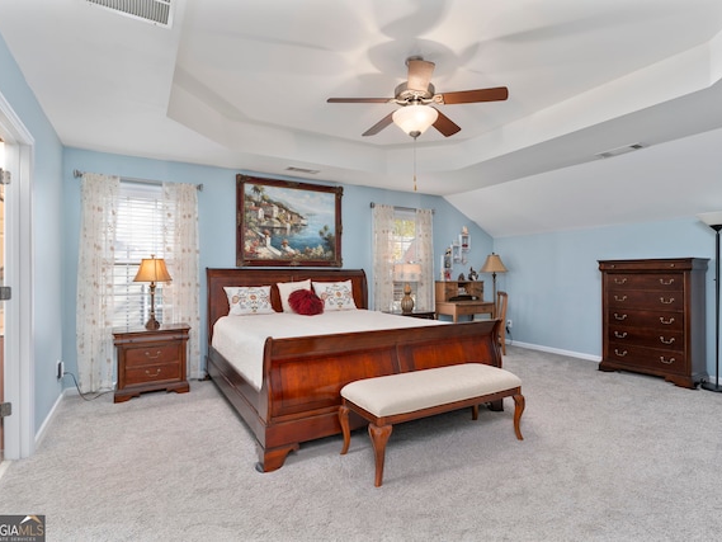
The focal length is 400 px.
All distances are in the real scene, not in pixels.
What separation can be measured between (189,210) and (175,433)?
2527 millimetres

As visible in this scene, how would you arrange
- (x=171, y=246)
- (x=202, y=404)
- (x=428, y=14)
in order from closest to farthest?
(x=428, y=14), (x=202, y=404), (x=171, y=246)

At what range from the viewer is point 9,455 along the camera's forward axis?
2621 mm

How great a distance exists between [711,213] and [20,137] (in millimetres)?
5996

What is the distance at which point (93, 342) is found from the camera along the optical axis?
4125 millimetres

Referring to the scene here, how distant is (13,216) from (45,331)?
1082 millimetres

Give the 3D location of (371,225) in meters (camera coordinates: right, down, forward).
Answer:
(0.16, -0.68, 5.88)

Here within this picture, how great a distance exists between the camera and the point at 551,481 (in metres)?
2.28

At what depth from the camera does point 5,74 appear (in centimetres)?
229

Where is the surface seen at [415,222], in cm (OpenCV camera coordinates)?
(87, -76, 624)

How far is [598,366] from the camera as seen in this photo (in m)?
5.05

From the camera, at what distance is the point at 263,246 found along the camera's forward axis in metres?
5.08

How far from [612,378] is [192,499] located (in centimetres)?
444

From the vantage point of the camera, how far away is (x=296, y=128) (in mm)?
4425

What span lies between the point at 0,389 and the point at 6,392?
0.16 m

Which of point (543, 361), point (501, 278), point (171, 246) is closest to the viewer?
point (171, 246)

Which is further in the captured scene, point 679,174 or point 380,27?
point 679,174

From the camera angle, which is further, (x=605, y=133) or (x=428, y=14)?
(x=605, y=133)

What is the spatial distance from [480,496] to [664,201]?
13.9 ft

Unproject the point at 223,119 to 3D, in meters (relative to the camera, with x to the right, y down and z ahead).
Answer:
(-1.41, -1.56, 4.13)

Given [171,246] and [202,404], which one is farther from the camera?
[171,246]

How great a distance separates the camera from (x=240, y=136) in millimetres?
4291

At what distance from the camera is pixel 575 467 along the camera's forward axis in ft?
7.99
